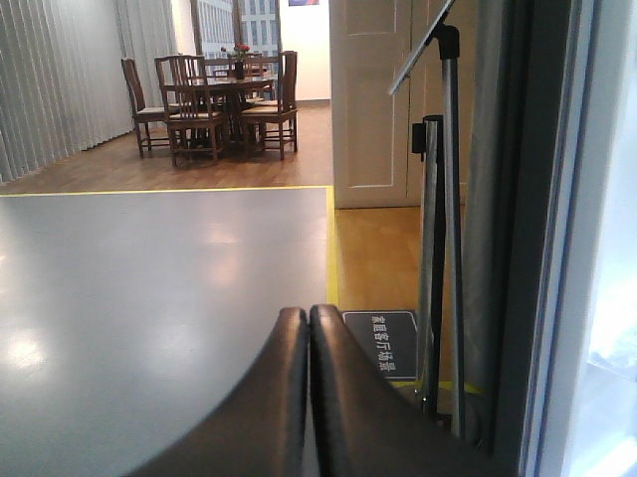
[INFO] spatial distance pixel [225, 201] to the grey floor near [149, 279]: 1.31 m
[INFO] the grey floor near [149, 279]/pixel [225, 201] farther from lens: pixel [225, 201]
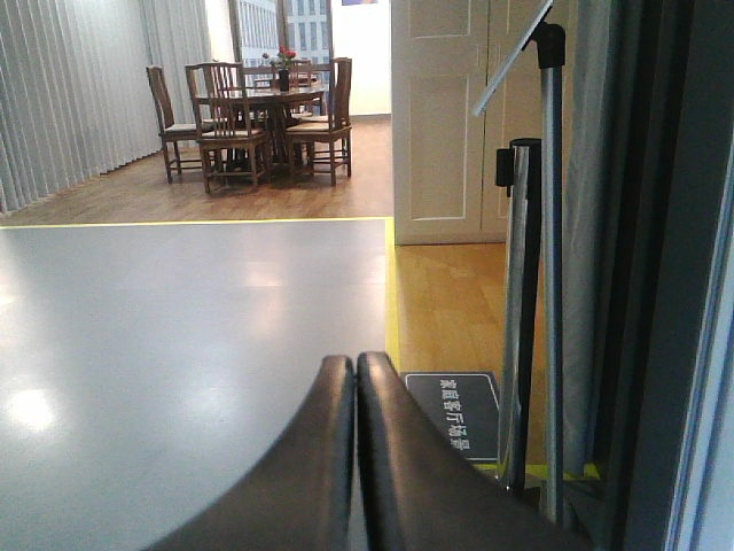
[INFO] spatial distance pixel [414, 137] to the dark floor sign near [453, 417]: 1.80 m
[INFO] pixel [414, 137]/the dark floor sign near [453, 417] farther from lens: pixel [414, 137]
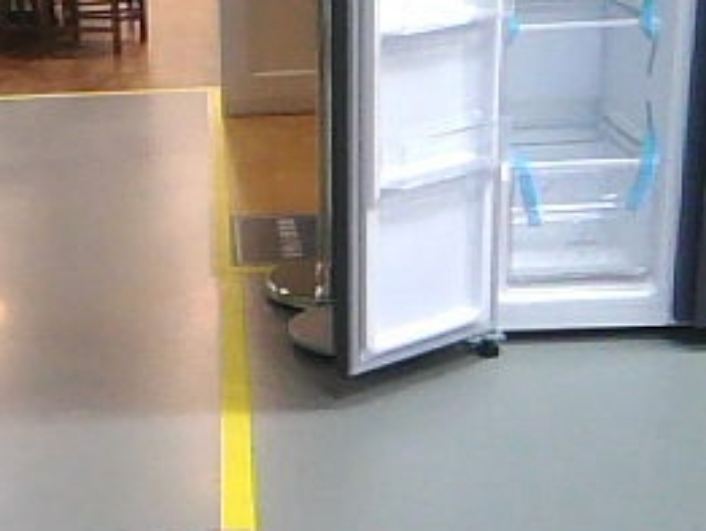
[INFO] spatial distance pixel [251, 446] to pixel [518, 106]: 1.16 m
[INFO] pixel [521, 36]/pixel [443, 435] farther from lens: pixel [521, 36]
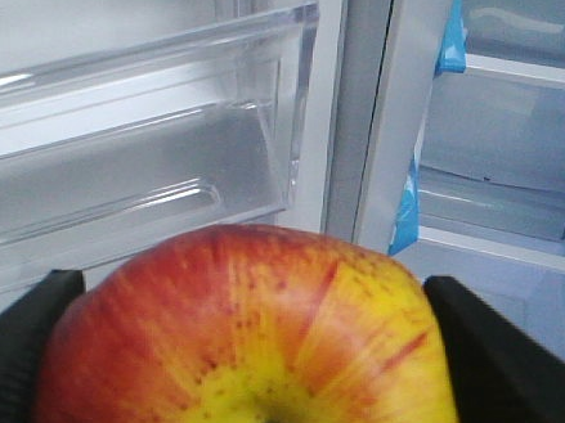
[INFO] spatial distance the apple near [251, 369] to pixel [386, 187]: 0.34 m
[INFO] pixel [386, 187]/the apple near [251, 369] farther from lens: pixel [386, 187]
